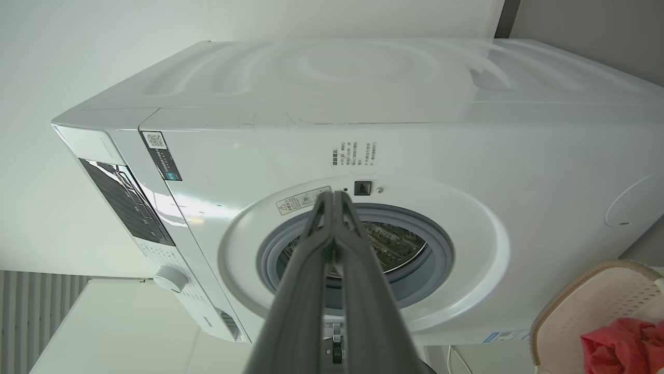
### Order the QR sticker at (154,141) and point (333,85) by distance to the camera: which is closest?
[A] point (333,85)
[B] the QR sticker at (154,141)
[B] the QR sticker at (154,141)

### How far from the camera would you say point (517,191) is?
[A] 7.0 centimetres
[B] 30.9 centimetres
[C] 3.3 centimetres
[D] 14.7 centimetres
[B] 30.9 centimetres

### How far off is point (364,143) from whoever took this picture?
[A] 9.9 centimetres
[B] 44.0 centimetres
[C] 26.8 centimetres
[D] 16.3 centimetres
[C] 26.8 centimetres

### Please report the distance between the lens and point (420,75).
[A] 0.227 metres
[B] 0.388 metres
[B] 0.388 metres

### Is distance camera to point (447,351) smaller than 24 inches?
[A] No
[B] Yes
[A] No

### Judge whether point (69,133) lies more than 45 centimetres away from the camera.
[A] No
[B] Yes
[A] No

